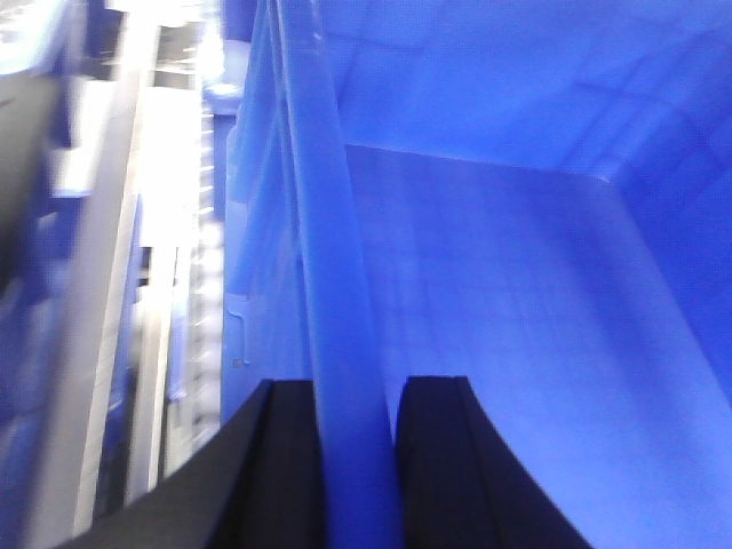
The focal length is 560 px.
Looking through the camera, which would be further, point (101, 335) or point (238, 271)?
point (101, 335)

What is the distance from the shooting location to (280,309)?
184mm

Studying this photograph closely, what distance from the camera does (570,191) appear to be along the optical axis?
411mm

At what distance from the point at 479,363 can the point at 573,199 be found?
0.162m

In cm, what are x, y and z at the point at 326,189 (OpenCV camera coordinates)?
(-0.5, -1.3, 12.0)

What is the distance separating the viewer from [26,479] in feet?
1.094

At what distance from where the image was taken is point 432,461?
84 millimetres

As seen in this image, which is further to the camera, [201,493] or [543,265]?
[543,265]

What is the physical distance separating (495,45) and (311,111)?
221 mm

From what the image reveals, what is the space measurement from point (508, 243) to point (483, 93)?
0.322 feet

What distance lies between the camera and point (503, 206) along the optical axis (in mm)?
386

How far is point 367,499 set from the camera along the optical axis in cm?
9.0

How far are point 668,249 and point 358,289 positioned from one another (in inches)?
13.98

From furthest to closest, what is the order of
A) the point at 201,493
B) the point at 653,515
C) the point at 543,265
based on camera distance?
the point at 543,265, the point at 653,515, the point at 201,493

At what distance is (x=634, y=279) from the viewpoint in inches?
15.26

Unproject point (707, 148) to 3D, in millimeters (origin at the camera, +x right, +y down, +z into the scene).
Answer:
(234, -67, 374)

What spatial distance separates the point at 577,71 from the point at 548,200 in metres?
0.108

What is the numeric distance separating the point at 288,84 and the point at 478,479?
0.103 meters

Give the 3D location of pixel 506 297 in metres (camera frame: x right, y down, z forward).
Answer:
(0.096, 0.030, 0.351)

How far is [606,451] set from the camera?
0.317 metres

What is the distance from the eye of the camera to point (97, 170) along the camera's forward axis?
51.6cm

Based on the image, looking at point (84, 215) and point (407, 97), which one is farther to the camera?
point (84, 215)

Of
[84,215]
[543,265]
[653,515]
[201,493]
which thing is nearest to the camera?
[201,493]
